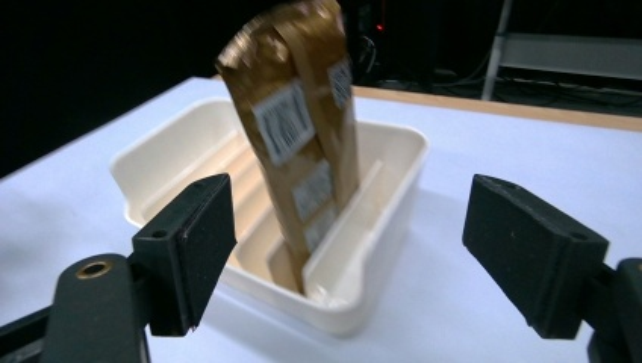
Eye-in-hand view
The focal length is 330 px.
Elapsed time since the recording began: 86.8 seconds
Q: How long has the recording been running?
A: It has been running for 86.8 seconds.
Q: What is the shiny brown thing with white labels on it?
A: It's a wrapped packet, standing upright.
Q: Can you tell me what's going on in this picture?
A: A shiny brown packet with white labels stands in a white plastic container on a pale table, with two black gripper fingers in the foreground.
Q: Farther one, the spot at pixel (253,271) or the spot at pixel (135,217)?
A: the spot at pixel (135,217)
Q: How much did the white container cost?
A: Can't tell from the photo.
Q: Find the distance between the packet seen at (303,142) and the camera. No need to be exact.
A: 18cm
